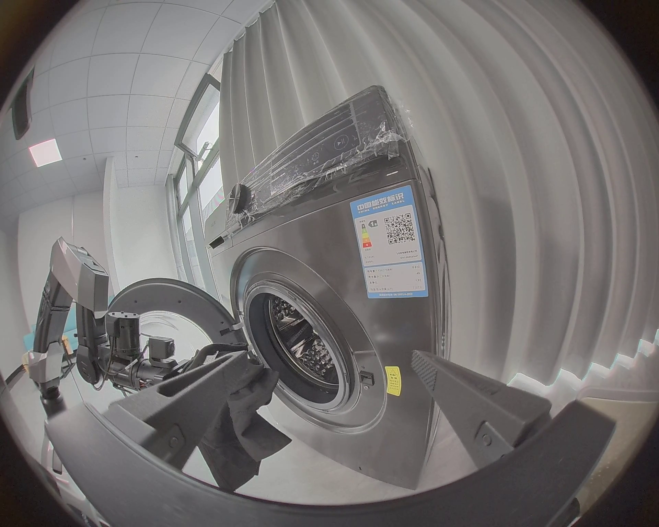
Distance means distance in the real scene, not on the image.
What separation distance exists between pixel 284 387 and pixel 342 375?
27.0 cm

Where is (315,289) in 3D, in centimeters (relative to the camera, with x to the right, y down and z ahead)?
(-2.1, 3.8, 25.8)

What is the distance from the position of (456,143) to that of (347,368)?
25.81 inches

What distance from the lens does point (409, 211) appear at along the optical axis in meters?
0.15

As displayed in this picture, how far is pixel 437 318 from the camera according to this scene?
0.539 feet

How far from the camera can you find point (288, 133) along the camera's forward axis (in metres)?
0.74

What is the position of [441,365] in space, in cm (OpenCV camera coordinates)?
(4.9, 4.5, 6.4)

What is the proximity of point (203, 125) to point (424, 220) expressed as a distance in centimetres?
319.9

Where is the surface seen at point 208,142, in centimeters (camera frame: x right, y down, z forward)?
(-145.6, -145.5, 161.7)

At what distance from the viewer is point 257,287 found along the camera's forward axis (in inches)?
13.93

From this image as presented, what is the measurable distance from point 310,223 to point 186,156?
3.33m

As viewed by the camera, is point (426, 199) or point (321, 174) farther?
point (321, 174)

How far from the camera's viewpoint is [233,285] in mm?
440

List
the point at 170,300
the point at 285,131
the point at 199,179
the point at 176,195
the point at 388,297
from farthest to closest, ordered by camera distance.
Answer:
1. the point at 176,195
2. the point at 199,179
3. the point at 285,131
4. the point at 170,300
5. the point at 388,297

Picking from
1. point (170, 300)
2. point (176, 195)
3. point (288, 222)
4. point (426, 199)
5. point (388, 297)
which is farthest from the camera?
point (176, 195)

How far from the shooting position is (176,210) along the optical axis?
2.80 meters

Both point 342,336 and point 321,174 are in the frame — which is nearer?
point 321,174

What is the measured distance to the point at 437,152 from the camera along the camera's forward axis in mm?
444

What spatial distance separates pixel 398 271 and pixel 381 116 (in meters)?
0.16

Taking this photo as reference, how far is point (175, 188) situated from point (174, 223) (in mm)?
725

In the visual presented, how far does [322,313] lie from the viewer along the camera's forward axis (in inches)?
10.43

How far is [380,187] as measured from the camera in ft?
0.54
